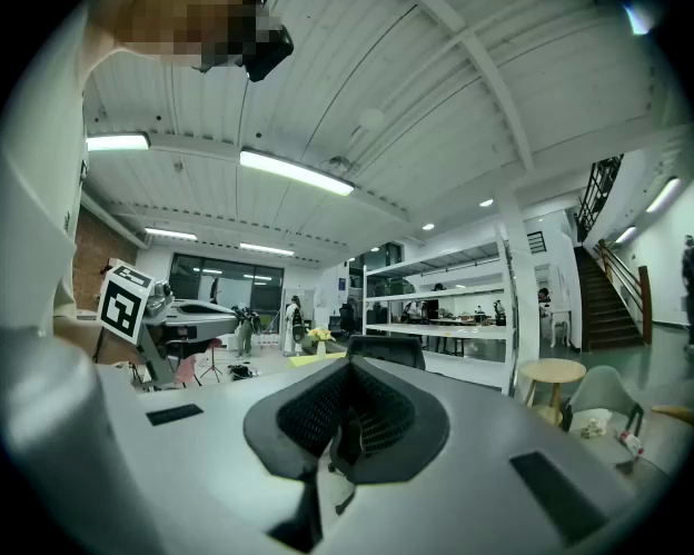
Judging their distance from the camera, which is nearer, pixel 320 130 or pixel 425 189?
pixel 320 130

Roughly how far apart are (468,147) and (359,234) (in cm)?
268.3

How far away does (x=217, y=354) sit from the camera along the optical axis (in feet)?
10.742

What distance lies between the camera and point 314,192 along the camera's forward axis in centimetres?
234.9

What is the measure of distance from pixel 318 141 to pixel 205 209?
2615 millimetres

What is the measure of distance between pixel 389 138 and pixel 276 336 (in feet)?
17.669

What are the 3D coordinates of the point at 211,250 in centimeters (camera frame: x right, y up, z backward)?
(-408.2, 80.0, -428.9)

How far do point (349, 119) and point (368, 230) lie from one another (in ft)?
8.008

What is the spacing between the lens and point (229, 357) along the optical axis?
127.51 inches

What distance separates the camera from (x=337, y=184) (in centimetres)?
166.6

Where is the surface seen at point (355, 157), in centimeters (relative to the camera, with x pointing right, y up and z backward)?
(9.0, 137.3, -168.3)

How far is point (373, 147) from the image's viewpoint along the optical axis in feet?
5.023

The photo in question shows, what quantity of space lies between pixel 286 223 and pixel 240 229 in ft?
3.253

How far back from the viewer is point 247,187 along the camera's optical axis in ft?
6.956

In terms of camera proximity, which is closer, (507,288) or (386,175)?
(507,288)

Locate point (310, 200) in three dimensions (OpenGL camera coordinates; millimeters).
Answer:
(-581, 1227, -2529)

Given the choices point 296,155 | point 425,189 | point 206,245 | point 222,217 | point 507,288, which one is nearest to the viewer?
point 507,288

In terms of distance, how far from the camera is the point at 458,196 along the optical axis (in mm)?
1995

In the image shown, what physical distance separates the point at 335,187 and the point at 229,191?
5.862ft

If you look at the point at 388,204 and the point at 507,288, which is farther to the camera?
the point at 388,204

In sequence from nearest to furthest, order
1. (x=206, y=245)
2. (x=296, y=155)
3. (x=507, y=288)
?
(x=507, y=288) < (x=296, y=155) < (x=206, y=245)

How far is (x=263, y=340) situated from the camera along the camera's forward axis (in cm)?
461.2

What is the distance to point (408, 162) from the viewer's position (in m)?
1.701
